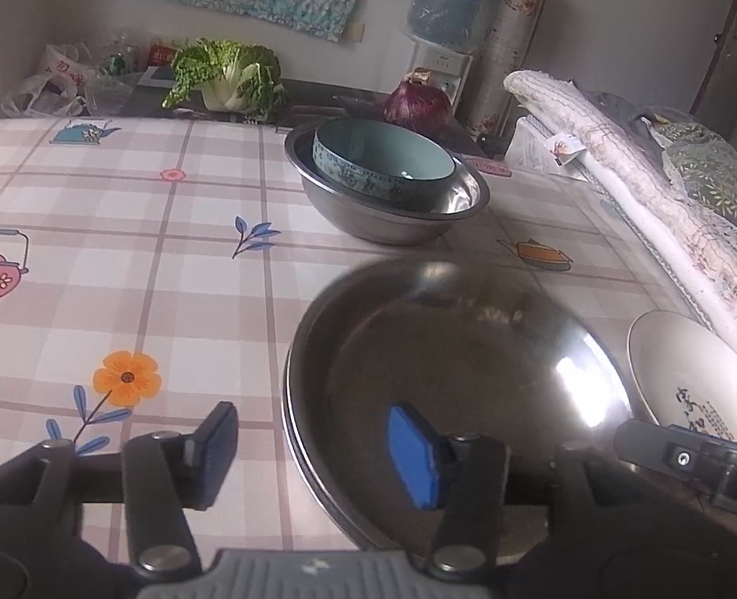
Q1. Need the farther of the steel bowl @ (389, 225) and the red onion @ (415, 106) from the camera.
A1. red onion

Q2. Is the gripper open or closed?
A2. It is open.

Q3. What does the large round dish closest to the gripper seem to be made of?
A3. Shiny metal, probably steel

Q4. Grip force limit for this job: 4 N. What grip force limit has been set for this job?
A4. 4 N

Q5. I want the one farther from the camera, the spot @ (455, 368) or point (343, 42).
A5. point (343, 42)

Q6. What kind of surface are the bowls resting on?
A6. They are on a surface covered with a checked cloth printed with flowers and kettles.

